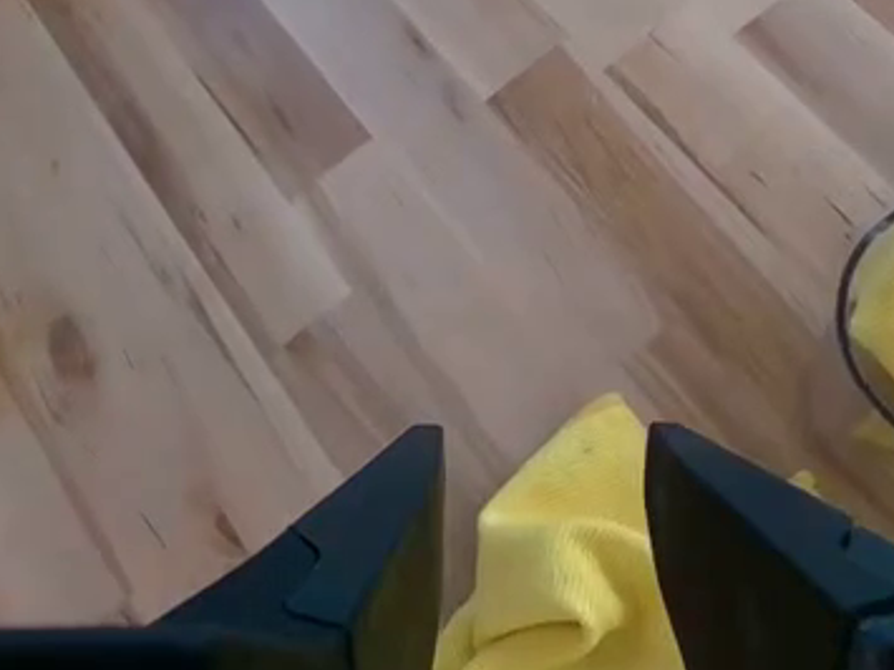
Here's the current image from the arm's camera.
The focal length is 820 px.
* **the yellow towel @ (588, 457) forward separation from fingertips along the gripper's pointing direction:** 14.3 centimetres.
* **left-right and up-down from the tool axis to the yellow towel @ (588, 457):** 2.5 centimetres to the right, 8.2 centimetres down.
